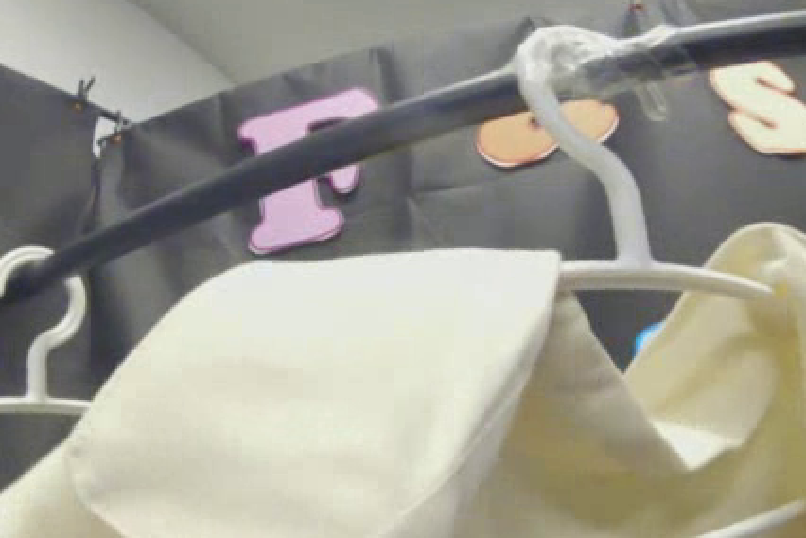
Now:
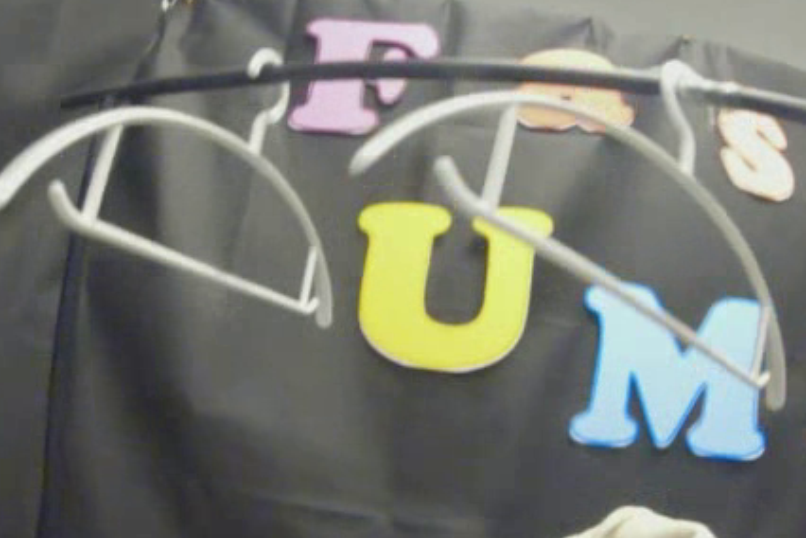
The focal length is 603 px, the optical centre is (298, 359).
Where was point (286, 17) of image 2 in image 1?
[216, 128]
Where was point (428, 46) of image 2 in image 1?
[366, 110]
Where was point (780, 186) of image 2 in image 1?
out of view
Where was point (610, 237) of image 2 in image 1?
hidden
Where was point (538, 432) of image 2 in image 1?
hidden
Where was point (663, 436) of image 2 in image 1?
hidden
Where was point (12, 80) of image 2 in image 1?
out of view
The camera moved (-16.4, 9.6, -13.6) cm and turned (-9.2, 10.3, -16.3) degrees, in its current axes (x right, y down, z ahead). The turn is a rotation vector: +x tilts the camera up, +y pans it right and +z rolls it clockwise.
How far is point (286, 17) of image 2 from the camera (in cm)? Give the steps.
In image 1: (216, 128)
Lens distortion: too large to triangulate
Depth by eye ≈ 123.6 cm
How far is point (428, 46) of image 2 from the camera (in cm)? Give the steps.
In image 1: (366, 110)
Lens distortion: too large to triangulate
Depth by eye ≈ 113.5 cm
